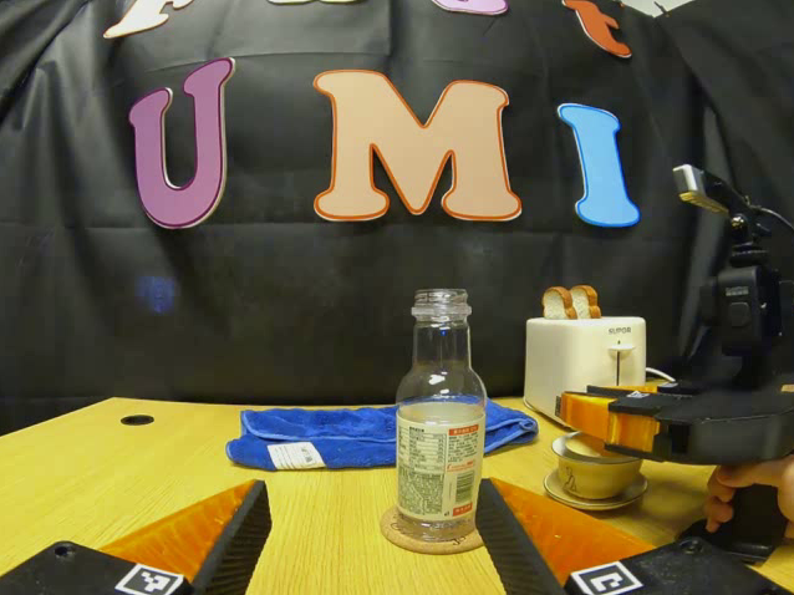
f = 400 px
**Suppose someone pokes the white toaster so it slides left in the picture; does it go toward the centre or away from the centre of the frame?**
toward the centre

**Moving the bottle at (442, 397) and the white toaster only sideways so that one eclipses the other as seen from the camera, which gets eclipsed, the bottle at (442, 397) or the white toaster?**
the white toaster

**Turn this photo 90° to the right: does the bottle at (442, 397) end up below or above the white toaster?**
above

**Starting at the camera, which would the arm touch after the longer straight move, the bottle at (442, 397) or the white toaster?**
the white toaster

